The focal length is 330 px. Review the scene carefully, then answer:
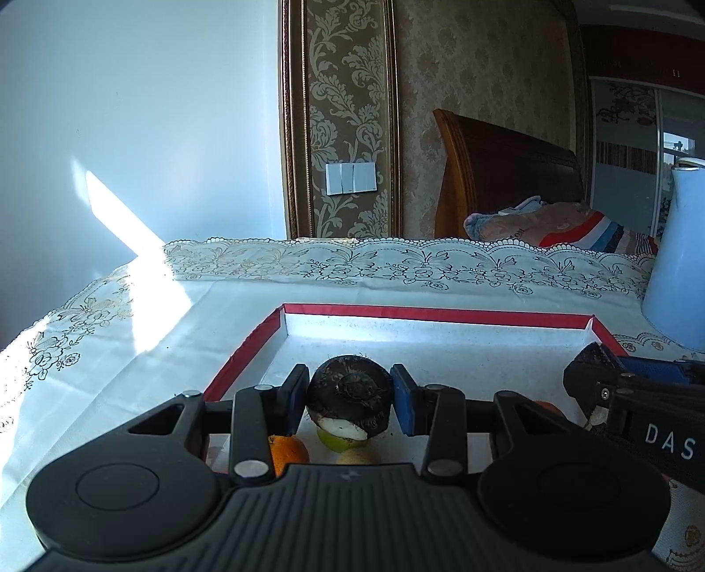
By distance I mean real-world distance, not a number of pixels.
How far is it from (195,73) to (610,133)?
12.128 ft

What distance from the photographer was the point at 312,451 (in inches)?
7.55

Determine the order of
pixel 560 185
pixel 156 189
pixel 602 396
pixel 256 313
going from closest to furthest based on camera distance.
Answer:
pixel 602 396
pixel 256 313
pixel 156 189
pixel 560 185

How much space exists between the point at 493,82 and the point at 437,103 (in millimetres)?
502

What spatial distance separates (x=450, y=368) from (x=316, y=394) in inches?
6.31

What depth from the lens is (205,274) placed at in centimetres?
48.8

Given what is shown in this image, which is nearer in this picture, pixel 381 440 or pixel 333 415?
pixel 333 415

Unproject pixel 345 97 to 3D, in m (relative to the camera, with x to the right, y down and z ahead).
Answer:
(-0.010, -0.559, 0.827)

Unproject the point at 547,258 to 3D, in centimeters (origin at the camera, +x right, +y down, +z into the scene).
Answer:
(36.1, -6.3, 51.7)

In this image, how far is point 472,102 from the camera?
120.9 centimetres

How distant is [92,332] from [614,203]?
395.4 cm

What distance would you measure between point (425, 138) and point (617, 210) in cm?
291.4

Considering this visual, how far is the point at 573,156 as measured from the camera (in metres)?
1.963

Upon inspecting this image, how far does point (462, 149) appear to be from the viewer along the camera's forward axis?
3.616 ft

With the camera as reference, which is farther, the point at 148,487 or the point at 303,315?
the point at 303,315

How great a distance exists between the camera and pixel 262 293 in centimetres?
41.3

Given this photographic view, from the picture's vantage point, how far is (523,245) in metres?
0.555

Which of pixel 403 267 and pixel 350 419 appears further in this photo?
pixel 403 267

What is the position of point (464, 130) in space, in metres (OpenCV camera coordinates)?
(0.454, -0.638, 1.123)

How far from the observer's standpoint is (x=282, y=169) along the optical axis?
2.617 feet

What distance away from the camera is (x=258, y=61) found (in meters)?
0.699

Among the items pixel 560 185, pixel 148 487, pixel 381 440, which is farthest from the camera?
pixel 560 185

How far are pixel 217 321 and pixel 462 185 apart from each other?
1.037 meters
